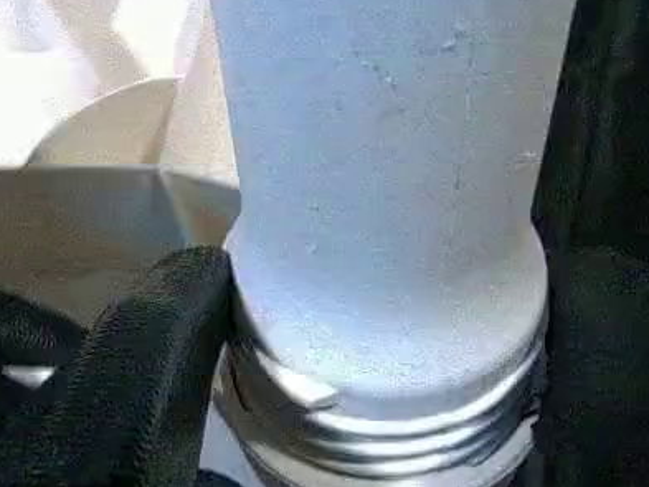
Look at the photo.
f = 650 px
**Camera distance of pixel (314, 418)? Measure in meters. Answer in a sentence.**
From the viewpoint of this photo, pixel (314, 418) is 0.088 m away.

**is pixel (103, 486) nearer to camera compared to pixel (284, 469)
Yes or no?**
yes

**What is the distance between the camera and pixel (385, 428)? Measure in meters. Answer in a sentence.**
Pixel (385, 428) is at a depth of 0.087 m.

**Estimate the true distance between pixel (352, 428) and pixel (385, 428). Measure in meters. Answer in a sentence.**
From pixel (352, 428) to pixel (385, 428) it is 0.004 m.

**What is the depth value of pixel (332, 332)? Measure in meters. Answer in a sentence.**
The depth of pixel (332, 332) is 0.083 m.

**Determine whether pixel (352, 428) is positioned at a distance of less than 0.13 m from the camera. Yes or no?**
yes

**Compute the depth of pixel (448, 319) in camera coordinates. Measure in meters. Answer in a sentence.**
In camera coordinates, pixel (448, 319) has a depth of 0.082 m.

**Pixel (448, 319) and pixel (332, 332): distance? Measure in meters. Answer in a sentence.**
The distance separating pixel (448, 319) and pixel (332, 332) is roughly 0.014 m.

